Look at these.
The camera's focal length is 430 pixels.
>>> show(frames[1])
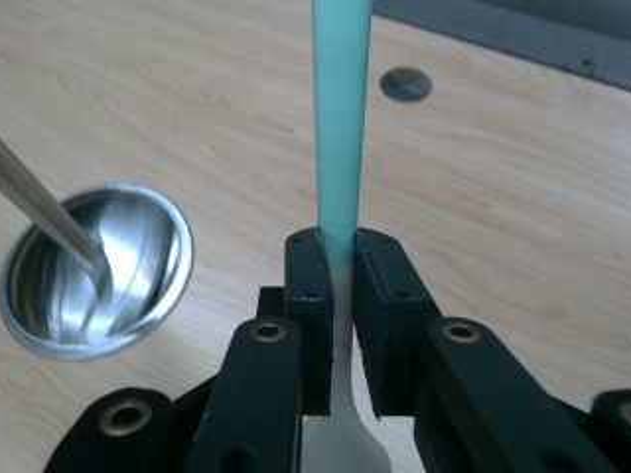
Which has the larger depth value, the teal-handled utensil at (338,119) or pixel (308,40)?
Pixel (308,40) is deeper.
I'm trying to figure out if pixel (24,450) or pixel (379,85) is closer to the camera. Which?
pixel (24,450)
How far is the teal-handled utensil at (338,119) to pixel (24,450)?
Roughly 298 mm.
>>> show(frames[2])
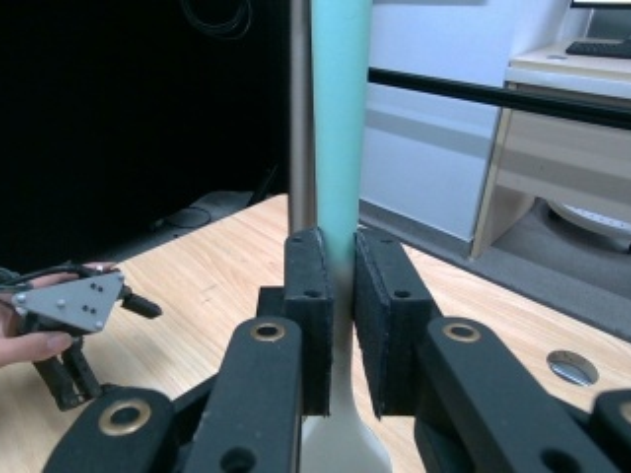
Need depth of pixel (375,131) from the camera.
Estimated at 1842 mm.
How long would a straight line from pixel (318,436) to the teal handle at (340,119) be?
Looks like 99 mm.
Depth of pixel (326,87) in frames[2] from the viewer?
Roughly 83 mm.
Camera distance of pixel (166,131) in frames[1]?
I'd say 388 mm.
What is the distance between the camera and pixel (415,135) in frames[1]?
379 mm from the camera.
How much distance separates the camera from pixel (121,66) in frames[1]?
Its depth is about 434 mm.
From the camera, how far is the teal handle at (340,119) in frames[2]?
It's about 85 mm away.
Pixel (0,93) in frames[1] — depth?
Close to 417 mm.
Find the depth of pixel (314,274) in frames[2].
Roughly 83 mm from the viewpoint.
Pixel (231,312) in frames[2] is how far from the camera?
About 542 mm from the camera.
